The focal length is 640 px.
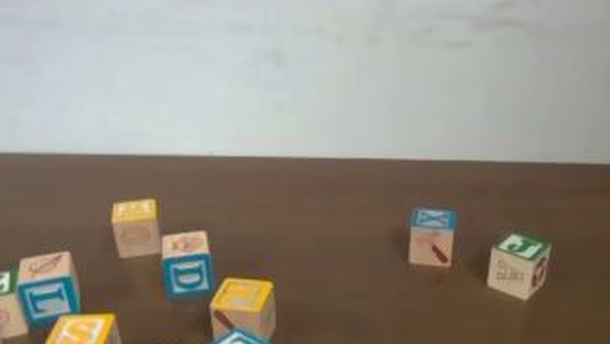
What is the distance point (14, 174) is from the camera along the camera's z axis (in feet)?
2.062

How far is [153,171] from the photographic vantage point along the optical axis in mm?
629

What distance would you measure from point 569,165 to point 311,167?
0.255m

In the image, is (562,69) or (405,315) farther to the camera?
(562,69)

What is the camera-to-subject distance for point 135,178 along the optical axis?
611mm

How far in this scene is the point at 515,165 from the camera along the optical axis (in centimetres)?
61.3

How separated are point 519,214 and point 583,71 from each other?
0.531ft

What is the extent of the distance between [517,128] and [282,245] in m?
0.274

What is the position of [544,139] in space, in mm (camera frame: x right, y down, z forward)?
(237, -32, 612)

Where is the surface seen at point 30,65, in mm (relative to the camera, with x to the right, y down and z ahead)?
(-260, -100, 642)

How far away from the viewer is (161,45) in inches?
24.38

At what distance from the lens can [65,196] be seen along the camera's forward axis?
1.902 feet

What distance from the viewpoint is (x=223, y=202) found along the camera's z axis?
1.841ft

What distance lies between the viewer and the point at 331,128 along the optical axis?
2.080ft

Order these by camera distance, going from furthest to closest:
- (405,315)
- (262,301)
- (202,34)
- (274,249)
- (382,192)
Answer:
(202,34) > (382,192) > (274,249) > (405,315) > (262,301)

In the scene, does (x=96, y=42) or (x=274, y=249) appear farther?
(x=96, y=42)

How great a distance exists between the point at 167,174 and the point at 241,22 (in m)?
0.158

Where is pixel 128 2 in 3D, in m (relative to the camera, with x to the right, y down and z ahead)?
(-0.158, -0.151, 0.607)

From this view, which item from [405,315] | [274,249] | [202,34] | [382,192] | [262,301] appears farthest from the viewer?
[202,34]

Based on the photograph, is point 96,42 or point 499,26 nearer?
point 499,26

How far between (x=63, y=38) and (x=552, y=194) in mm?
473

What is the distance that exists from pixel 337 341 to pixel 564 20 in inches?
14.57

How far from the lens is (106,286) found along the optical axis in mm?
448
